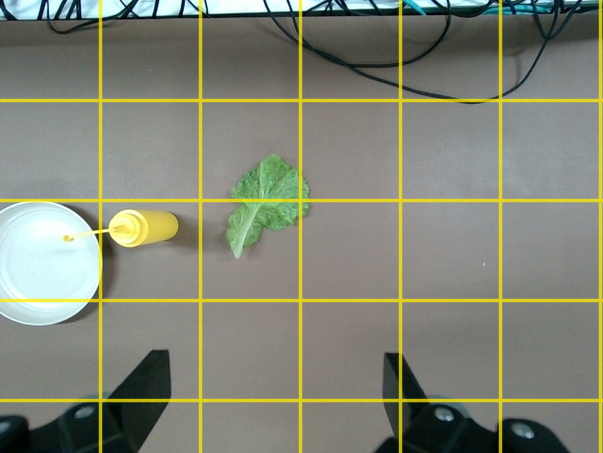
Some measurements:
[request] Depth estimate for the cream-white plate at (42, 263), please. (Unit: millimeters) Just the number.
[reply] 590
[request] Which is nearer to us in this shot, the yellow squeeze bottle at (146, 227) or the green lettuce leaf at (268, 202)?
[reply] yellow squeeze bottle
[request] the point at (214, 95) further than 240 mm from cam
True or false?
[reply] true
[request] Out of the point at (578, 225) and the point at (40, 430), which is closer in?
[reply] point at (40, 430)
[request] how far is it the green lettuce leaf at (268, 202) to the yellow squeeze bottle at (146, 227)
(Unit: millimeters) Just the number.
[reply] 192
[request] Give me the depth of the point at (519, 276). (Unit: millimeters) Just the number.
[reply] 621
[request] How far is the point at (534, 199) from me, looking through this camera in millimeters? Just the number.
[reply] 619
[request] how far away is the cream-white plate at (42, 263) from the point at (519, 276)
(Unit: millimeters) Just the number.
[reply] 798
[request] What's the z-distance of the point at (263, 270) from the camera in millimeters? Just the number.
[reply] 609
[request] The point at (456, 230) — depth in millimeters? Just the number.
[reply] 617
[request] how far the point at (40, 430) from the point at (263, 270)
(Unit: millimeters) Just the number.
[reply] 503
